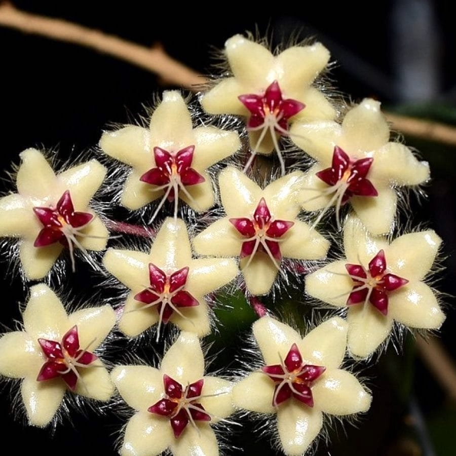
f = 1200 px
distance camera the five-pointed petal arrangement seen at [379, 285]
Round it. Around 5 inches.
